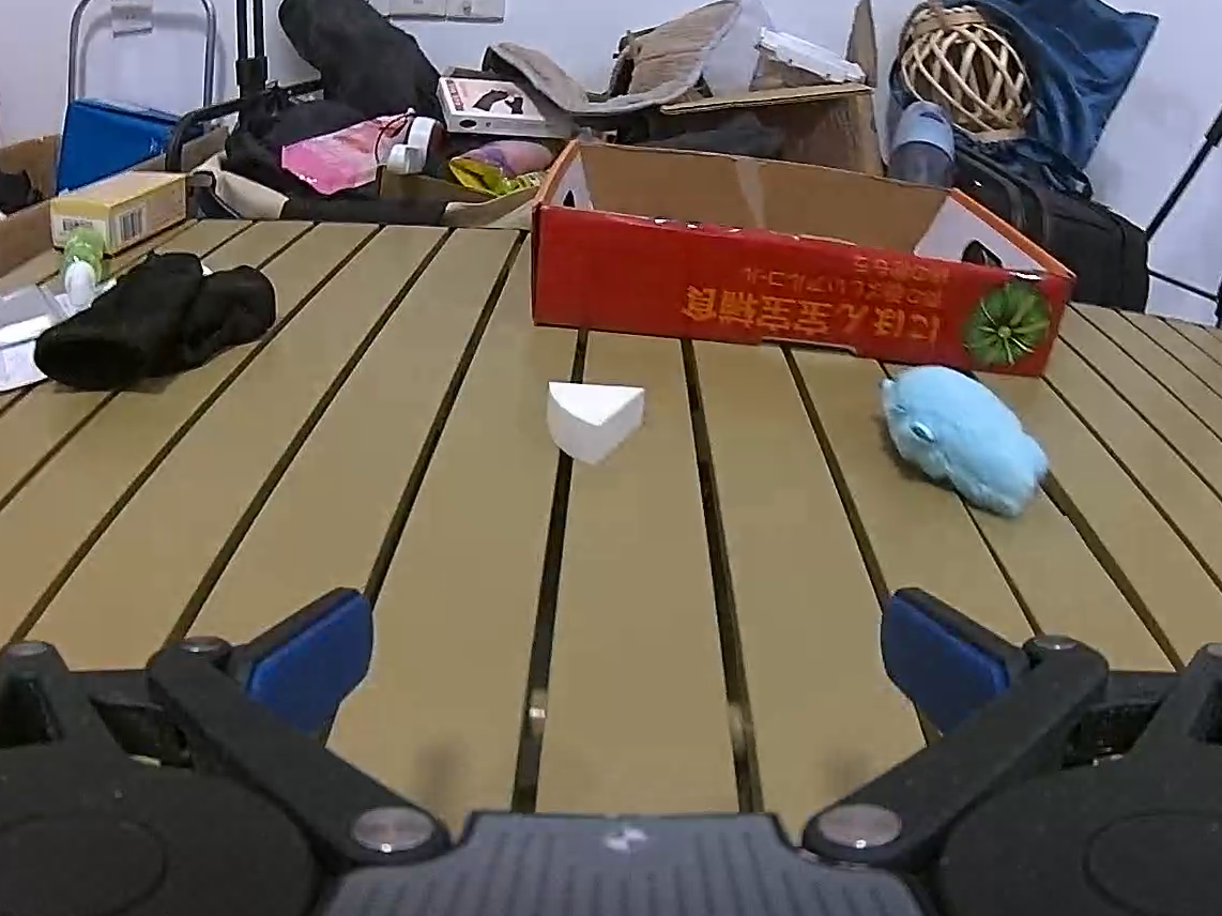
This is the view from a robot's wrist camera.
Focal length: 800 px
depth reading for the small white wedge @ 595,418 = 34.4 cm.
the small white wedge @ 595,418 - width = 4.1 cm.
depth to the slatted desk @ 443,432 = 35.4 cm.
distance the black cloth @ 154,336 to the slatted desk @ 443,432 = 16.4 cm.
